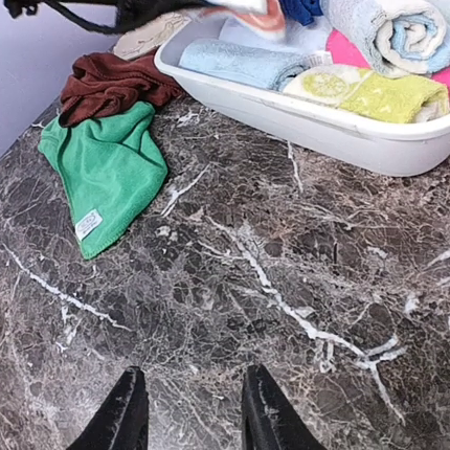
Operator: From the camera's perspective, if the gripper moves sideways to knock the small white label seen at column 92, row 220 aside, is the gripper side closest to the small white label seen at column 92, row 220 its right or left?
Robot: left
Operator: If the green towel seen at column 109, row 162 were slid sideways to the nearer side edge of the photo, which edge would it reach, right or left?
Robot: left
